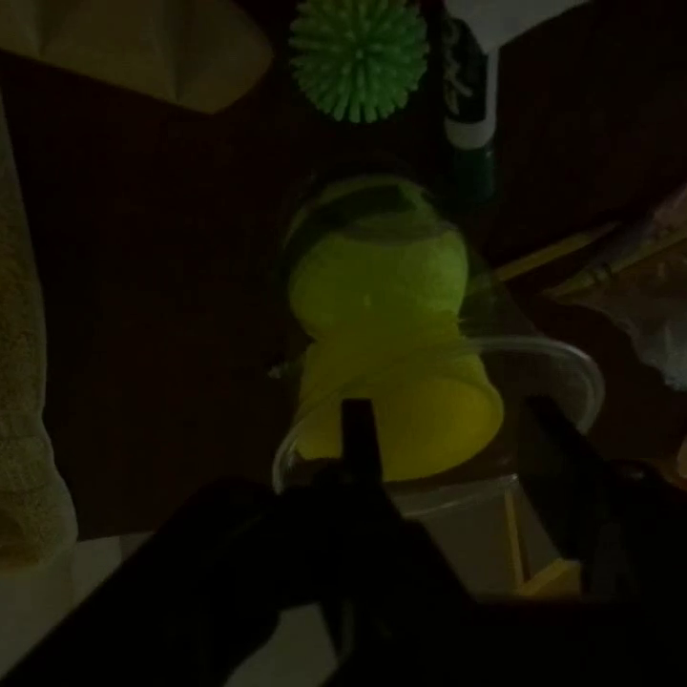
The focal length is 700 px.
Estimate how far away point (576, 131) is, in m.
0.26
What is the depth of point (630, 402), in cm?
45.5
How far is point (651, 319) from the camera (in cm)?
33.5
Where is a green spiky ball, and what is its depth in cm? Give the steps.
Pixel: (356, 36)
Opposite edges: (292, 61), (426, 61)
Apparent size = 426 - 292 = 134 px
Actual size ~ 3.6 cm
Distance from the camera = focal length * actual size / apparent size = 700 * 3.6 / 134 = 18.8 cm
